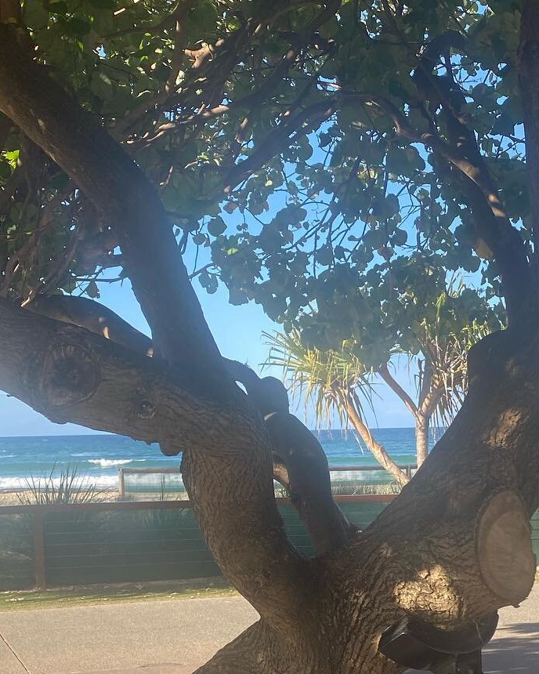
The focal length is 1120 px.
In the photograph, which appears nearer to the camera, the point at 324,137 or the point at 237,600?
the point at 324,137

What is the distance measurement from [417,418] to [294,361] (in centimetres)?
595

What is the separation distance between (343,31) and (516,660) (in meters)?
4.84

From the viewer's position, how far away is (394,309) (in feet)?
24.2

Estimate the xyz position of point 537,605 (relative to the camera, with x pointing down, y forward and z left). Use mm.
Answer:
(2639, 10747, -2647)

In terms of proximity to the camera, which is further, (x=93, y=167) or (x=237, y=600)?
(x=237, y=600)

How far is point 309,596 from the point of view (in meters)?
3.47

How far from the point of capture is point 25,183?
5638mm

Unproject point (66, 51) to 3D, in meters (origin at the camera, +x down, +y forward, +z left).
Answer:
(-1.15, 4.86, 0.82)

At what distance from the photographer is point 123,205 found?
385 cm

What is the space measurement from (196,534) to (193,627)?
390cm

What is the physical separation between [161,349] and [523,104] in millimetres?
1440

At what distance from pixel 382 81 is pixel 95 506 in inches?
359

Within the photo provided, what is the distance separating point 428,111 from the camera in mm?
5737

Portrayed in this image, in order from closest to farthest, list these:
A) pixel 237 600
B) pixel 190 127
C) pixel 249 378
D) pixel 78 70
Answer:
pixel 249 378 < pixel 78 70 < pixel 190 127 < pixel 237 600

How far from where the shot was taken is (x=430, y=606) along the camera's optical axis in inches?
124

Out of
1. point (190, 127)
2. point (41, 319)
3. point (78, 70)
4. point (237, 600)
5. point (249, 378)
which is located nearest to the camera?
point (41, 319)

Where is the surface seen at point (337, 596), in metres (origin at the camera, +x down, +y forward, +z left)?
(0.81, 3.46, -0.21)

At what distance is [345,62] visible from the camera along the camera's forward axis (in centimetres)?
574

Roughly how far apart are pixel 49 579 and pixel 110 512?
3.64ft

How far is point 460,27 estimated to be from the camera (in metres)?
7.29

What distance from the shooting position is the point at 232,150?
6551 millimetres
